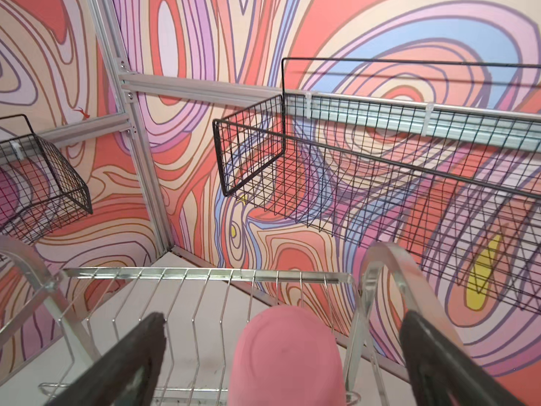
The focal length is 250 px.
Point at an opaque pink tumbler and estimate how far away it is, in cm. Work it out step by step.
Pixel: (286, 369)
Opposite edges: (234, 355), (339, 355)
Size in the image = 339 - 234 = 105 px
Real size ≈ 5.8 cm
Distance from the camera = focal length · real size / size in the image = 250 · 5.8 / 105 = 13.8 cm
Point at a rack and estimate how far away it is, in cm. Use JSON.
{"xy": [13, 189], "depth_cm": 44.7}
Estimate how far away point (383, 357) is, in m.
0.499
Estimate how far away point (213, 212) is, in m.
0.635
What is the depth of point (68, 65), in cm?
49.6
